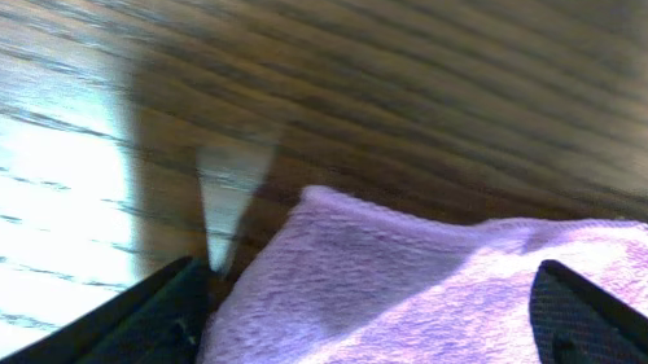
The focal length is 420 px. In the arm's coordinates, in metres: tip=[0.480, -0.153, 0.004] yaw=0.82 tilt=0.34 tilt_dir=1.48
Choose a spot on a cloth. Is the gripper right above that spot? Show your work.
Cloth: pixel (377, 285)
Going straight down, the gripper lands at: (352, 262)
Error right in the picture ≈ 0.006 m
Error up in the picture ≈ -0.008 m
Picture right, in the arm's axes = (cos(yaw), sin(yaw)) = (cos(0.82), sin(0.82)) = (0.682, 0.731)
Picture up, in the arm's axes = (-sin(yaw), cos(yaw)) = (-0.731, 0.682)
Move = error right × picture right + error up × picture up = 0.006 × (0.682, 0.731) + (-0.008) × (-0.731, 0.682) = (0.010, -0.001) m
Goal = tip + move = (0.480, -0.153) + (0.010, -0.001) = (0.490, -0.154) m
Distance to move = √(0.010² + (-0.001)²) = 0.010 m
Lined up (within 0.02 m)? 0.010 < 0.02, so yes
